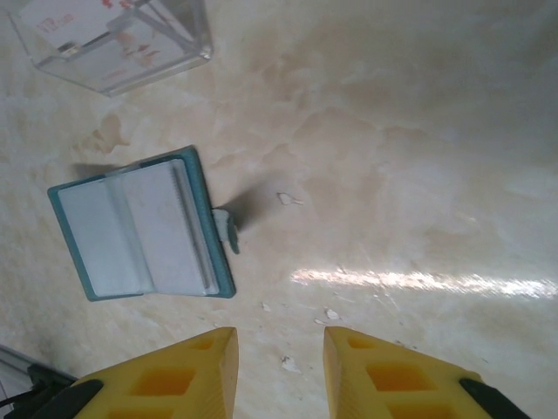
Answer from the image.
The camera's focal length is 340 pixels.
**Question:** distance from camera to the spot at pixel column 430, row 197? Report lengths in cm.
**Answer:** 15.4

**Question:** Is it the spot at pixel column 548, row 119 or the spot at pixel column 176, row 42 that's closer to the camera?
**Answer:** spot at pixel column 548, row 119

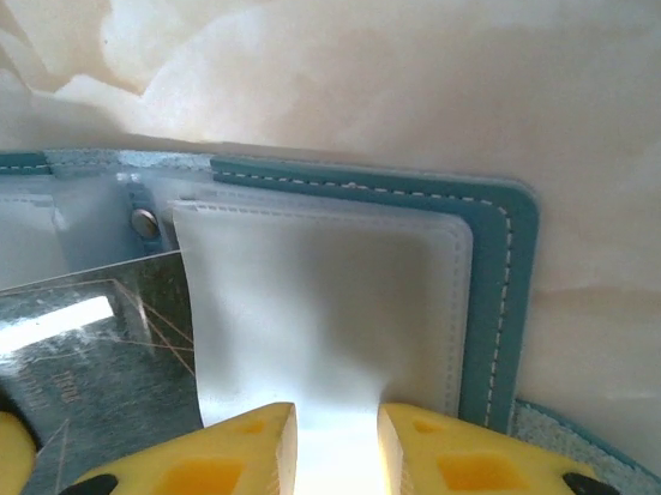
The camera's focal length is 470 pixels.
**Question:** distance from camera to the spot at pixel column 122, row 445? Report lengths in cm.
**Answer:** 10.6

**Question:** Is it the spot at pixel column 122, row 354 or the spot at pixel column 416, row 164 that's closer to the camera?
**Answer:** spot at pixel column 416, row 164

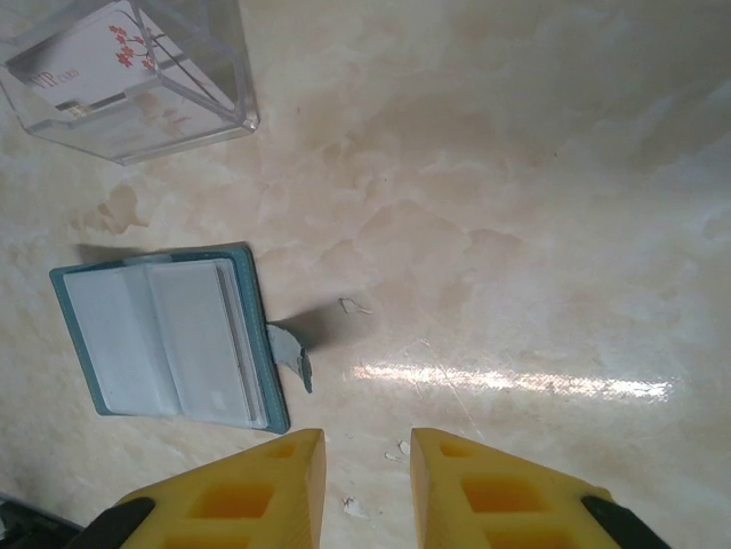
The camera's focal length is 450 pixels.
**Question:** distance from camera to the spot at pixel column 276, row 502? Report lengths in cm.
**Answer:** 6.3

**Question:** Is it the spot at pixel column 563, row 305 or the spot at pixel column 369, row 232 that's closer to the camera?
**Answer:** spot at pixel column 563, row 305

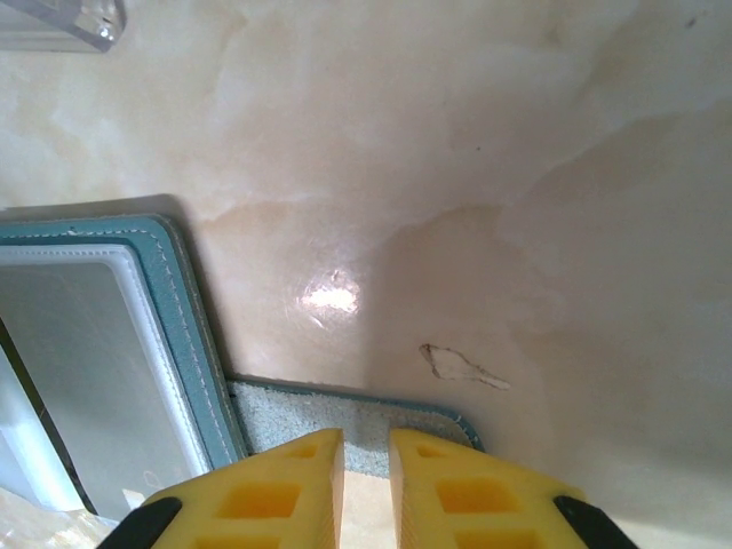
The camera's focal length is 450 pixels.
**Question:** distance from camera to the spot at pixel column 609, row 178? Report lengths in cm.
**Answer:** 6.1

